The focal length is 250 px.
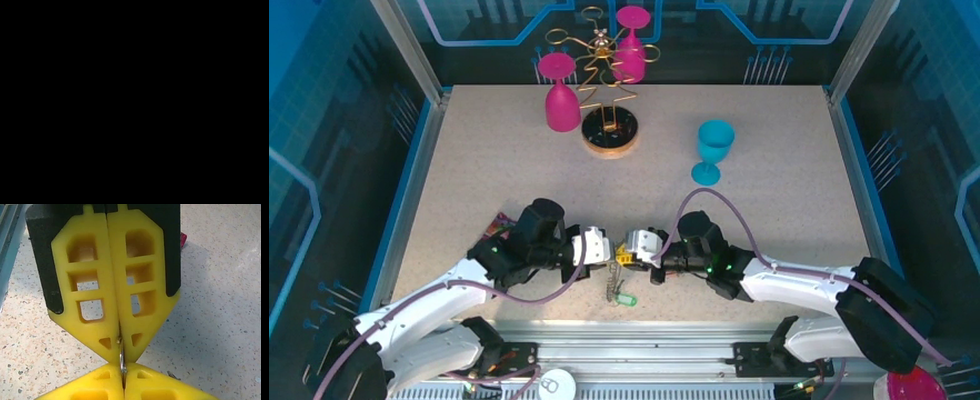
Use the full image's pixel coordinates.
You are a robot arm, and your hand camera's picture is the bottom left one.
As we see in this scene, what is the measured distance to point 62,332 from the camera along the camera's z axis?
0.259m

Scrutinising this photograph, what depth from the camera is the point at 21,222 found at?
369mm

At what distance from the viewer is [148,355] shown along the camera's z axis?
0.267m

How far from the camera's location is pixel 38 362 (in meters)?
0.233

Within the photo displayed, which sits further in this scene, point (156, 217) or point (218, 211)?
point (218, 211)

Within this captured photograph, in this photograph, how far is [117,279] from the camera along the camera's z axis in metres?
0.090

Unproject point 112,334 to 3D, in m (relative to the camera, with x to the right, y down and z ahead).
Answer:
(-0.007, 0.012, 0.096)

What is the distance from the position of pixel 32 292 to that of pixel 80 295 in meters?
0.217

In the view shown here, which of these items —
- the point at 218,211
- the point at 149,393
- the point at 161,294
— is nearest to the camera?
the point at 149,393

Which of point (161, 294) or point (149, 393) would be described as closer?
point (149, 393)

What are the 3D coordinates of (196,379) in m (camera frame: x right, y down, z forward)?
(0.068, 0.080, 0.263)

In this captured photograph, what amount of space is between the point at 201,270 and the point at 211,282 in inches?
1.05

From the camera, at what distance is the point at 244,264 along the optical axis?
0.427 metres

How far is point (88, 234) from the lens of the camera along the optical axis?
0.083m

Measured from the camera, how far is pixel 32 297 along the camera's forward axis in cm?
27.9

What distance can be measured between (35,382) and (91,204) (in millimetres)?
190

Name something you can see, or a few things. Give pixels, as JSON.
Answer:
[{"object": "small ring", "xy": [121, 360]}]

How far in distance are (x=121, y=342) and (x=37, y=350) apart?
0.170 meters
